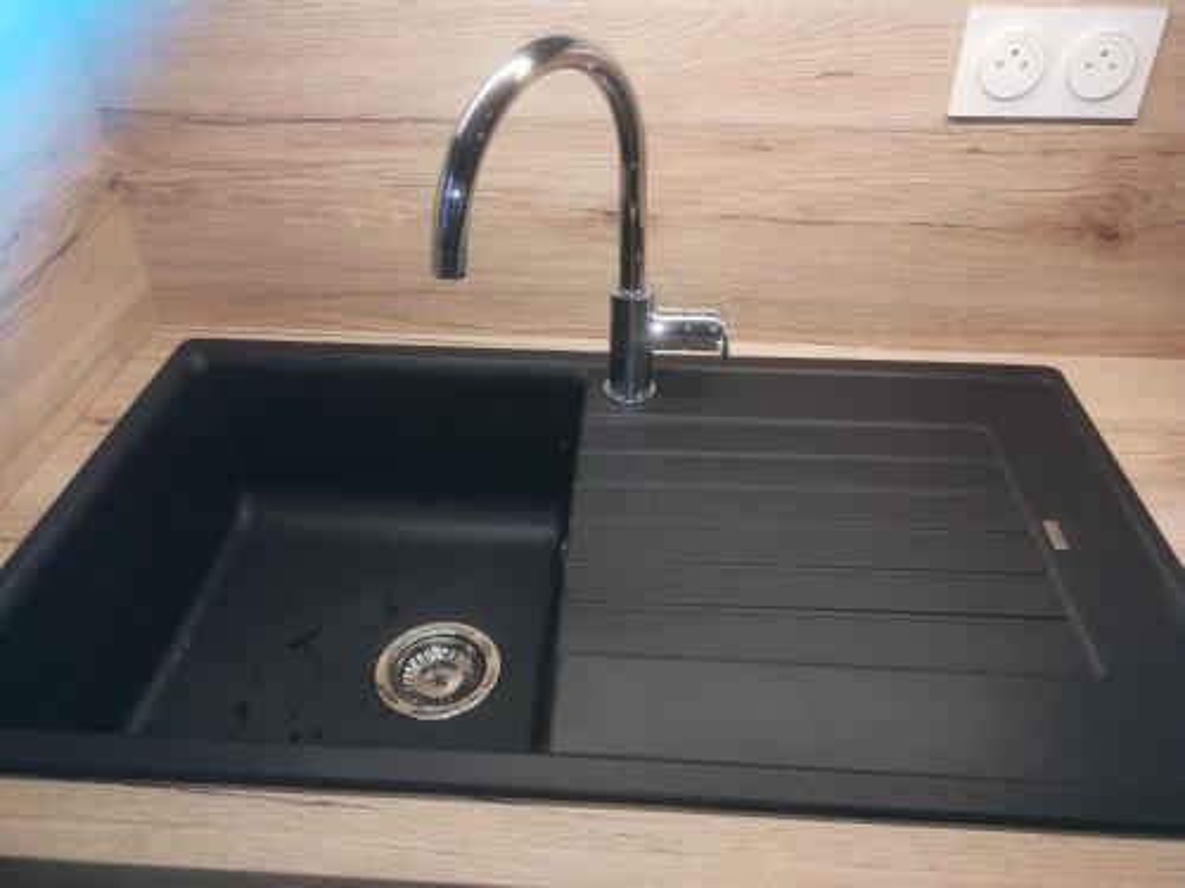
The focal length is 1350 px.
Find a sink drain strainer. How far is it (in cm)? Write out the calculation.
Position in the image: (437, 671)
Edge pixels: (375, 685), (496, 657)
Size in the image = √((496 − 375)² + (685 − 657)²) = 124 px
Real size ≈ 11.2 cm
Depth = focal length × real size ÷ size in the image = 1350 × 11.2 ÷ 124 = 121.9 cm
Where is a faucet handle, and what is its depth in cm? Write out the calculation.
Position in the image: (688, 330)
Edge pixels: (648, 325), (731, 335)
Size in the image = √((731 − 648)² + (335 − 325)²) = 84 px
Real size ≈ 7.3 cm
Depth = focal length × real size ÷ size in the image = 1350 × 7.3 ÷ 84 = 117.3 cm
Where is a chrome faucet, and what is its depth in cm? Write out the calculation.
Position in the image: (631, 287)
Edge pixels: (494, 74), (650, 396)
Size in the image = √((650 − 494)² + (396 − 74)²) = 358 px
Real size ≈ 28.9 cm
Depth = focal length × real size ÷ size in the image = 1350 × 28.9 ÷ 358 = 109.0 cm
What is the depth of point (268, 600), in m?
1.269
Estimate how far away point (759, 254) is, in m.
1.274
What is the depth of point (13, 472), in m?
1.141
